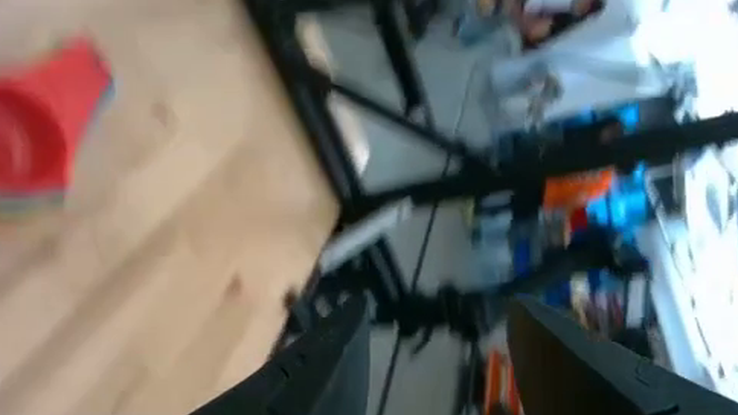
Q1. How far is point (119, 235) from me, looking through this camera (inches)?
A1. 15.4

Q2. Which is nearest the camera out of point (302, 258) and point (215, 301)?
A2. point (215, 301)

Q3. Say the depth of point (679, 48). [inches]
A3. 170.7

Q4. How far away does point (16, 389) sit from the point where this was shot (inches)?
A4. 11.9

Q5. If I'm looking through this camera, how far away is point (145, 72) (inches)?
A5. 17.6

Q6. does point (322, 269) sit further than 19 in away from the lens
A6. Yep.

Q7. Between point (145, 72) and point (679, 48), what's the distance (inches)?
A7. 200.1

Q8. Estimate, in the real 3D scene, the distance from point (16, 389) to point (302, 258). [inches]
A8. 13.8

